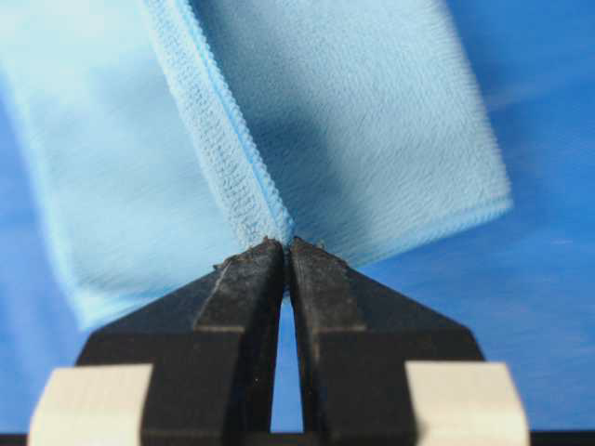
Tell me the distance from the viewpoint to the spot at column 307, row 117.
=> 20.3 cm.
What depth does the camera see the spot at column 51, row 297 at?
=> Somewhere near 23.2 cm.
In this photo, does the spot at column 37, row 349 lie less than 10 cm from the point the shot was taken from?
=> no
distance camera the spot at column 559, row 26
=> Its depth is about 21.9 cm.
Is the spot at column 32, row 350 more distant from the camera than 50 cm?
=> no
